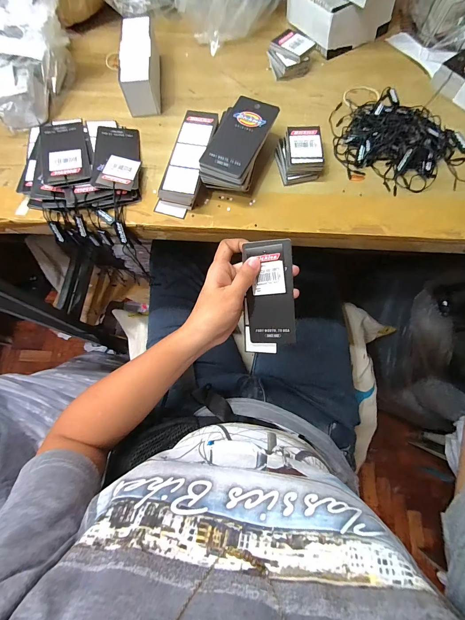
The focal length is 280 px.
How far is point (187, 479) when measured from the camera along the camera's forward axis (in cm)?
22.6

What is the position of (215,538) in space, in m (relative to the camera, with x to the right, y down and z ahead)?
(-0.011, 0.156, 0.192)

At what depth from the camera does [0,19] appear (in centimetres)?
35.8

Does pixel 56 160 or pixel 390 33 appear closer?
pixel 56 160

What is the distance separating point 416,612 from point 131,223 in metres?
0.37

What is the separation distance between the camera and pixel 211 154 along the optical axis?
0.979 ft

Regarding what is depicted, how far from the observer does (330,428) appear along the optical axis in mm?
391

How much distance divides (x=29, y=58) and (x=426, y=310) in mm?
894

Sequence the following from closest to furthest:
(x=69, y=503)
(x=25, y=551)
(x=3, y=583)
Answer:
(x=3, y=583) → (x=25, y=551) → (x=69, y=503)

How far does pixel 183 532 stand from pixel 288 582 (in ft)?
0.24

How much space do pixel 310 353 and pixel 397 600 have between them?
0.33m

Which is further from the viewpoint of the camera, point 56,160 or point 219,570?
point 56,160

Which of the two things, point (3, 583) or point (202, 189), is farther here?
point (202, 189)

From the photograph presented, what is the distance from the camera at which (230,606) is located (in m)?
0.16

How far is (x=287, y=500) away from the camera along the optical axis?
0.700ft

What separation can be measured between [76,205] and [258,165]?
212mm

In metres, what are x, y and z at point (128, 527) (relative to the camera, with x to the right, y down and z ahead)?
(-0.070, 0.147, 0.190)

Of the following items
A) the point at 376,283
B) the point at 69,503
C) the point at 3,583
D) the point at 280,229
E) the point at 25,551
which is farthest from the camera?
the point at 376,283

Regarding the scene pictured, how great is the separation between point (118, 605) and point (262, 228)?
312 millimetres

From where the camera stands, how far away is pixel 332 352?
0.46 metres

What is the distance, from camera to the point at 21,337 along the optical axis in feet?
3.88

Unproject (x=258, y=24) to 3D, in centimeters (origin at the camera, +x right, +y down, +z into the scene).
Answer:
(3.7, -41.4, 40.5)

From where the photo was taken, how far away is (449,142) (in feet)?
1.09
